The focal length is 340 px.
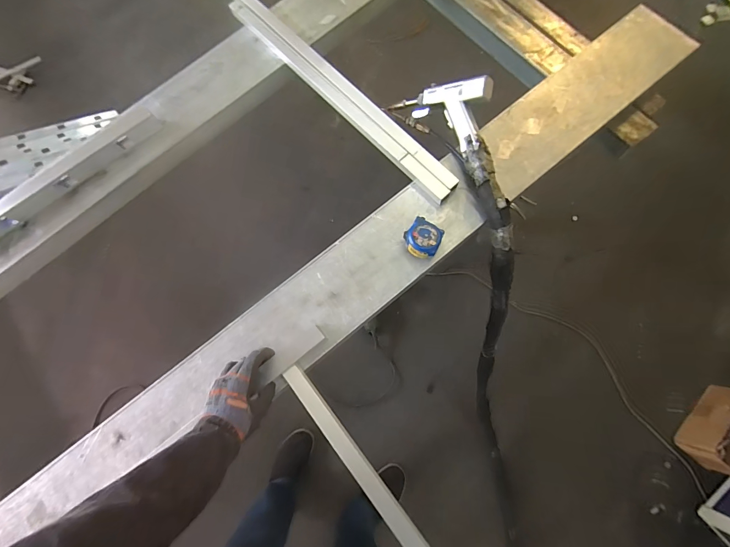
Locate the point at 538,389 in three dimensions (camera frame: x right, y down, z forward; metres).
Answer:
(0.660, 0.438, 1.287)

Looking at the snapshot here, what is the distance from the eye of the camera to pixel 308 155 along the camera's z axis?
4.195 ft

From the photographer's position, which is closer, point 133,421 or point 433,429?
point 133,421

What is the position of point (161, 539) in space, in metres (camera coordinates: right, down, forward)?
(-0.204, 0.268, 0.355)

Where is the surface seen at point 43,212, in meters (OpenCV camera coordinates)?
(-0.643, -0.123, 0.698)

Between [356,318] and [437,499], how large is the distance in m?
0.86

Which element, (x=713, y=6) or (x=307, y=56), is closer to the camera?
(x=307, y=56)

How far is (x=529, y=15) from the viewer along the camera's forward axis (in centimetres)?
78.8

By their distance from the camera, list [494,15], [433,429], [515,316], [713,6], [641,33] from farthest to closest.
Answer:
1. [713,6]
2. [515,316]
3. [433,429]
4. [494,15]
5. [641,33]

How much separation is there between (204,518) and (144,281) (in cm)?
91.3

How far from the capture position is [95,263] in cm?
134.4

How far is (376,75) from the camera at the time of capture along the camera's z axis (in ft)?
4.83

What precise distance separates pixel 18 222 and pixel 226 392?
58.9cm

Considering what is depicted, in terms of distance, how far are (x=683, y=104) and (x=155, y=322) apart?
2.37 m

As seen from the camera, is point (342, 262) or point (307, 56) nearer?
point (342, 262)

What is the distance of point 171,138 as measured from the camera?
2.444ft

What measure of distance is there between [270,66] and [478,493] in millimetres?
1322

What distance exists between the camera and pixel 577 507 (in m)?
1.17

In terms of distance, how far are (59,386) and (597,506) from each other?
75.77 inches

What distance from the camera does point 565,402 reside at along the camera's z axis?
124.6cm

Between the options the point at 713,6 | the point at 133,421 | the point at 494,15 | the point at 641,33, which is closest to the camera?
the point at 133,421

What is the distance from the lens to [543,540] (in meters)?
1.20

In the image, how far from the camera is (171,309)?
1.37 meters
